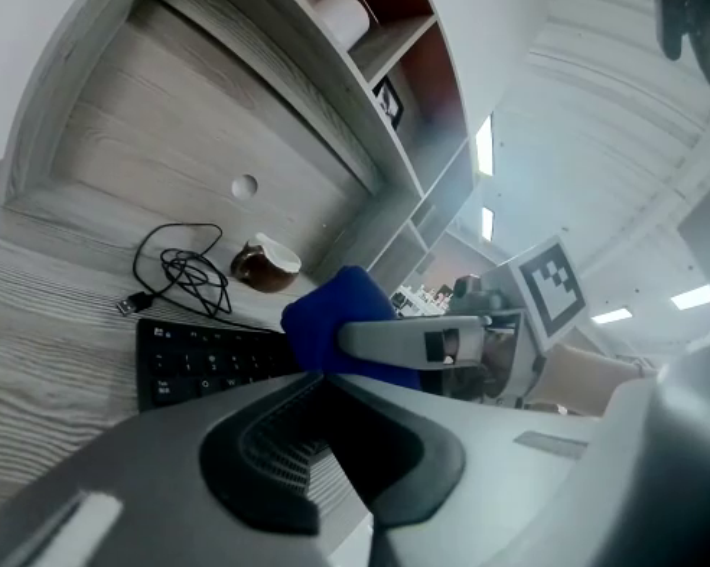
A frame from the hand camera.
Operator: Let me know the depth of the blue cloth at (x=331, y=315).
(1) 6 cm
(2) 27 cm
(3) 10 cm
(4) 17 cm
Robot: 4
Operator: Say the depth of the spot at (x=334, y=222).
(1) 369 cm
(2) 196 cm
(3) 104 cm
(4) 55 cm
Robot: 4
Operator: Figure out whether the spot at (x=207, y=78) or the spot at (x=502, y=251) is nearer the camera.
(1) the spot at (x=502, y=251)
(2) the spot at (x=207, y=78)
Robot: 2
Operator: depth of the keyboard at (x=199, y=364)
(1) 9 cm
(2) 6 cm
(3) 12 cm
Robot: 3
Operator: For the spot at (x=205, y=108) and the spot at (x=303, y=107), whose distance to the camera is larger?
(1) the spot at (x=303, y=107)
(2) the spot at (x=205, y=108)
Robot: 1
